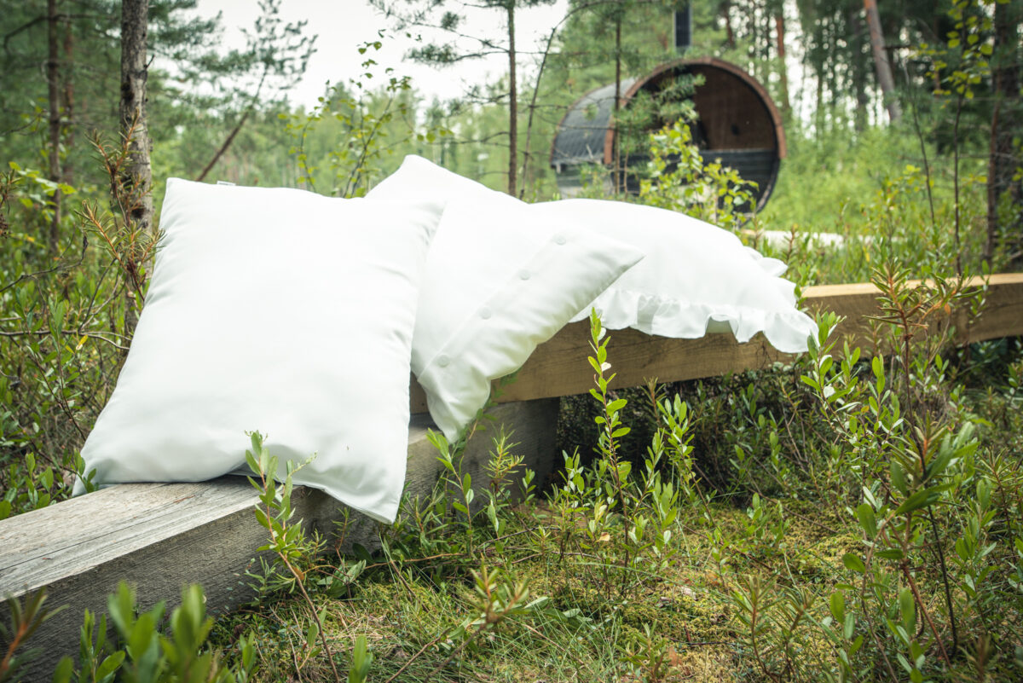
(1) how far is pixel (x=347, y=350) from the white pillow at (x=272, y=342) in real life
[m] Digits only.
Solution: 0.11
(2) Camera-to-white pillow at (x=272, y=342) range in m? Digits only.
Solution: 1.19
(3) Measure how far pixel (x=98, y=449) and the pillow with buttons at (x=492, y=286) are from each other. [m] Digits only.
Solution: 0.68
